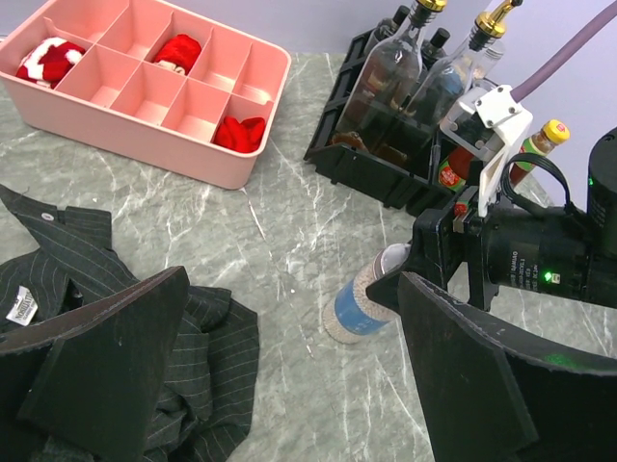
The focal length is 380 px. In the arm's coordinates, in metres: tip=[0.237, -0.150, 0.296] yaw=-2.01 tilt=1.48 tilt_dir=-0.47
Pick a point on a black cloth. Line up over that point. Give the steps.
Black cloth: at (202, 416)
Going straight down, the gripper lands at: (211, 397)
Gap right in the picture ≈ -0.010 m
Gap up in the picture ≈ -0.023 m
Picture right, in the arm's axes = (cos(yaw), sin(yaw)) = (cos(-2.01), sin(-2.01)) = (-0.425, -0.905)
Picture up, in the arm's axes = (-sin(yaw), cos(yaw)) = (0.905, -0.425)
Move = gap right · picture right + gap up · picture up = -0.010 · (-0.425, -0.905) + (-0.023) · (0.905, -0.425) = (-0.017, 0.019) m
Target = tip + move = (0.237, -0.150) + (-0.017, 0.019) = (0.220, -0.131) m
Length of the move = √((-0.017)² + 0.019²) = 0.025 m
Lined up to begin with (within 0.02 m)? 0.025 ≥ 0.02, so no
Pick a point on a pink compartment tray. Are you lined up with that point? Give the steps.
Pink compartment tray: at (114, 115)
Going straight down, the gripper lands at: (211, 397)
Gap right in the picture ≈ -0.156 m
Gap up in the picture ≈ 0.266 m
Picture right, in the arm's axes = (cos(yaw), sin(yaw)) = (cos(-2.01), sin(-2.01)) = (-0.425, -0.905)
Picture up, in the arm's axes = (-sin(yaw), cos(yaw)) = (0.905, -0.425)
Move = gap right · picture right + gap up · picture up = -0.156 · (-0.425, -0.905) + 0.266 · (0.905, -0.425) = (0.307, 0.028) m
Target = tip + move = (0.237, -0.150) + (0.307, 0.028) = (0.544, -0.122) m
Length of the move = √(0.307² + 0.028²) = 0.308 m
Lined up (within 0.02 m)? 0.308 ≥ 0.02, so no
